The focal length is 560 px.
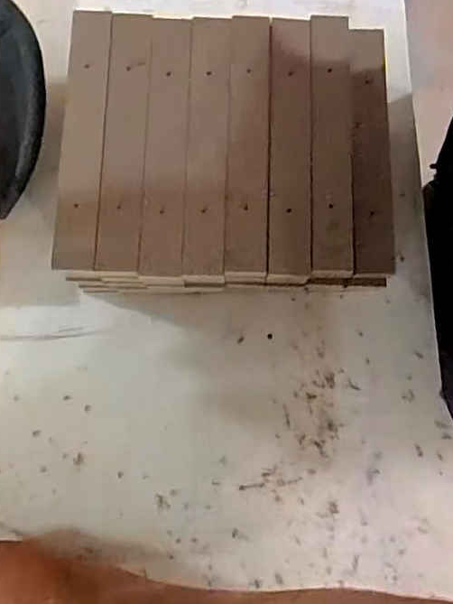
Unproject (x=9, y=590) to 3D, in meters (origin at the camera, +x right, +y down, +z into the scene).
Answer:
(-0.123, 0.164, 0.338)

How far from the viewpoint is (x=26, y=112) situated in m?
0.387

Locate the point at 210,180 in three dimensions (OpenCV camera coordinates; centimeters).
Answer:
(-1.0, -7.7, 34.9)

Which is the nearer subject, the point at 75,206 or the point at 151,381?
the point at 75,206

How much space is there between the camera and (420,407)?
412 millimetres

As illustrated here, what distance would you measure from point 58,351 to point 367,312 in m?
0.230

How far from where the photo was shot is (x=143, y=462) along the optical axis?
41.0cm

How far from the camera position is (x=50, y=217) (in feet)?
1.394

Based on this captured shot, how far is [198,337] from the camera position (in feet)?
1.368

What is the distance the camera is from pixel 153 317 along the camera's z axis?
417 mm

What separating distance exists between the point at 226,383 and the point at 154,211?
14.1 centimetres

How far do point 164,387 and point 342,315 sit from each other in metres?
0.142

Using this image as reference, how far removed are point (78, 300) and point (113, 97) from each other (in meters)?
0.150

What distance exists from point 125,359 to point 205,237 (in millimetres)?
125

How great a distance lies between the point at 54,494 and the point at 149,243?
0.638ft

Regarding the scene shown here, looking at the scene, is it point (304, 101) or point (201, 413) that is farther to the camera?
point (201, 413)

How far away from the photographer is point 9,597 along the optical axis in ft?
1.107

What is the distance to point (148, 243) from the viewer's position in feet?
1.130

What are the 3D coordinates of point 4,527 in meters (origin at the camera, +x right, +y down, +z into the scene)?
(-0.152, 0.154, 0.406)

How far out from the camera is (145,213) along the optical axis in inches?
13.66
